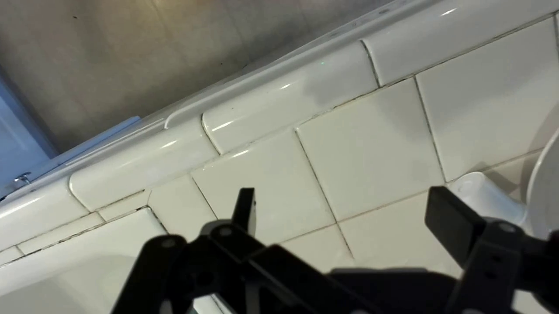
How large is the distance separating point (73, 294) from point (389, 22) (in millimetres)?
450

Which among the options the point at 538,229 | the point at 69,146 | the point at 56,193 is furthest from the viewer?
the point at 69,146

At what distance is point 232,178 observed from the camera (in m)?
0.310

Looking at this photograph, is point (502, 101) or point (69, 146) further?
point (69, 146)

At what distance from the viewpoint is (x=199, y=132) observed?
0.291 m

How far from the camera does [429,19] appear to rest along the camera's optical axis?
0.248 meters

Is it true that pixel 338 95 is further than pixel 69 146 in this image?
No

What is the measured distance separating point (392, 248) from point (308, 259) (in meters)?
0.089

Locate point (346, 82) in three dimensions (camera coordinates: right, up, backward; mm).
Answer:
(54, 65, -269)

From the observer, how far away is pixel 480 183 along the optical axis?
275 mm

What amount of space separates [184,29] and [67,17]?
42.5 centimetres

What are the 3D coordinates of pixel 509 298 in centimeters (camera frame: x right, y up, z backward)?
(5.3, -3.3, -7.5)

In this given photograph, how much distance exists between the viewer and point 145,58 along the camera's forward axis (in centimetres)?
119.1

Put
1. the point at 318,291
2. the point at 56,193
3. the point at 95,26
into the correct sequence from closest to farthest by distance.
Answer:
1. the point at 318,291
2. the point at 56,193
3. the point at 95,26

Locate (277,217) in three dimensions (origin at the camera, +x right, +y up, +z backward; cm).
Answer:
(-0.4, -6.0, -32.7)

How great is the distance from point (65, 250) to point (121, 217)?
83mm

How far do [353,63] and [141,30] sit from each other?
3.680 ft

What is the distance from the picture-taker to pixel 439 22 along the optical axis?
24.8cm

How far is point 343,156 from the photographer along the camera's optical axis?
297 mm

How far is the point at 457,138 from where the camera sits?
0.285 meters

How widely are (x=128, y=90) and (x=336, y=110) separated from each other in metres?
1.175

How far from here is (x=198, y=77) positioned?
1206 mm

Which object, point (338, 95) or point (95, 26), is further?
point (95, 26)
